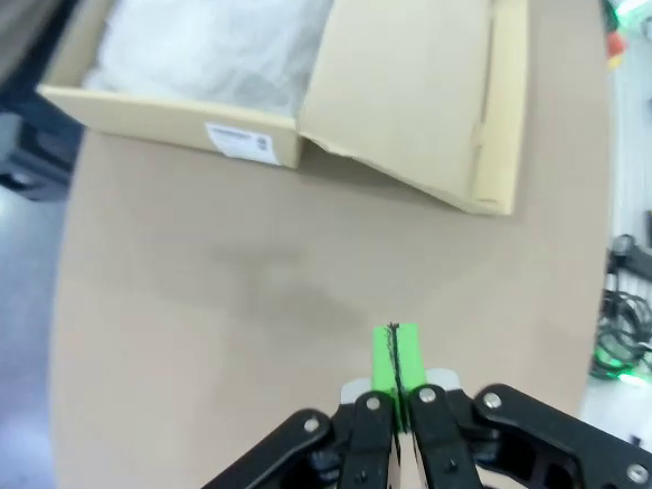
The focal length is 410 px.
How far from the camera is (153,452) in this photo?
1.153ft

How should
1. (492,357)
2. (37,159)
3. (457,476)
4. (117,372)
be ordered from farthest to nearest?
(37,159)
(492,357)
(117,372)
(457,476)

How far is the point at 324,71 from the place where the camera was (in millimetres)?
264

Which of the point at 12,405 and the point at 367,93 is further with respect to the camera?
the point at 12,405

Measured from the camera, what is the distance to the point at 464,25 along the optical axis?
37.1cm

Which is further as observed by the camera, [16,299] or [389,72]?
[16,299]

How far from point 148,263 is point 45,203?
1.224 m

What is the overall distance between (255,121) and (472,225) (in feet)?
0.798

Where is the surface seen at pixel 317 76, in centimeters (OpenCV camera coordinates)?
(-0.7, -11.4, 26.1)

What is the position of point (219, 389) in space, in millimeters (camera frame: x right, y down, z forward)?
(-102, 138, 362)

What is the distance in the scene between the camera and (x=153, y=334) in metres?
0.359

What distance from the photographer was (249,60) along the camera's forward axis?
29.6 centimetres

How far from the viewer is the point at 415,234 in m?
0.385

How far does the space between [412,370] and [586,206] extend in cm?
40.6

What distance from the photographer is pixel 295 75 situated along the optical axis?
30.8 cm

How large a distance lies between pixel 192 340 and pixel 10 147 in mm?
917

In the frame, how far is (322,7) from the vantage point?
1.009ft
